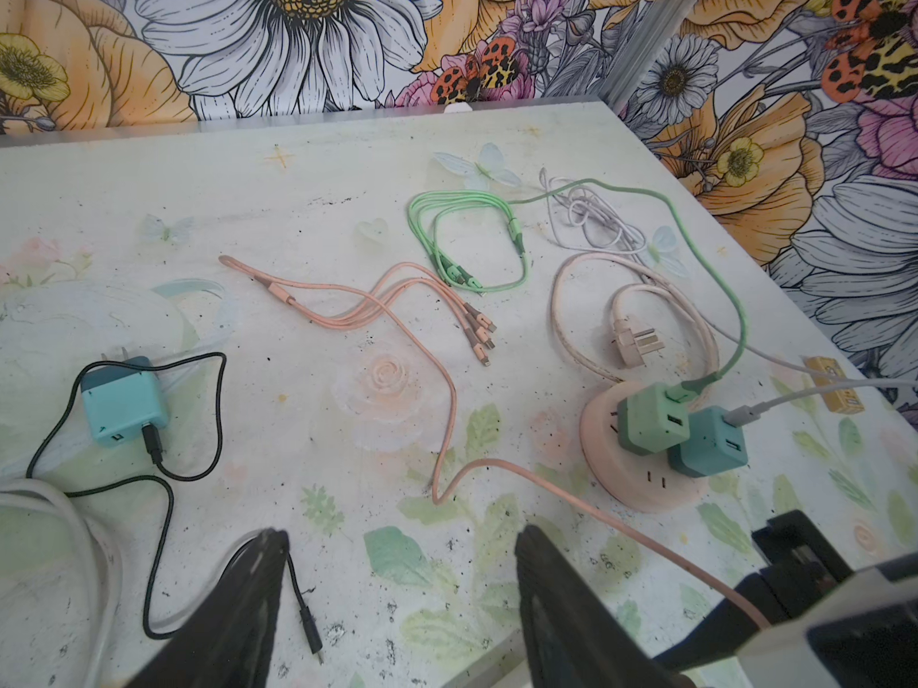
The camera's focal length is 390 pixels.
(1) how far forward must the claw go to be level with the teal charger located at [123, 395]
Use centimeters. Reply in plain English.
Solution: In the gripper's forward direction, the gap from the tips to the teal charger located at [123, 395] measures 15.2 centimeters.
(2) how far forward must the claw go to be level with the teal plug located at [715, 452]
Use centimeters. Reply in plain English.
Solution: In the gripper's forward direction, the gap from the tips to the teal plug located at [715, 452] measures 15.3 centimeters.
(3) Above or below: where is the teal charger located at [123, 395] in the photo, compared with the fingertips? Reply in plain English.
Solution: The teal charger located at [123, 395] appears above the fingertips in the photo.
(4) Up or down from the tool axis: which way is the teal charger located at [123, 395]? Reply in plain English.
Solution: In the gripper's frame, pointing straight at the teal charger located at [123, 395] requires the gripper to move down.
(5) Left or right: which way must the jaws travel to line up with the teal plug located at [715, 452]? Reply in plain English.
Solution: In this image, the teal plug located at [715, 452] sits on the gripper's right.
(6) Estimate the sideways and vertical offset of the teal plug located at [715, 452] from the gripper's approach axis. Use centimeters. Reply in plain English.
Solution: The in-plane displacement from the gripper axis to the teal plug located at [715, 452] amounts to 23.5 centimeters right and 11.5 centimeters down.
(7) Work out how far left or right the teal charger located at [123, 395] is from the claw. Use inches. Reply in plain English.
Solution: In the left-right direction, the teal charger located at [123, 395] is displaced from the claw by 7.2 inches left.
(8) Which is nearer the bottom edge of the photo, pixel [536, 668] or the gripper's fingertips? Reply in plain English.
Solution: Pixel [536, 668] is closer to the bottom edge than the gripper's fingertips.
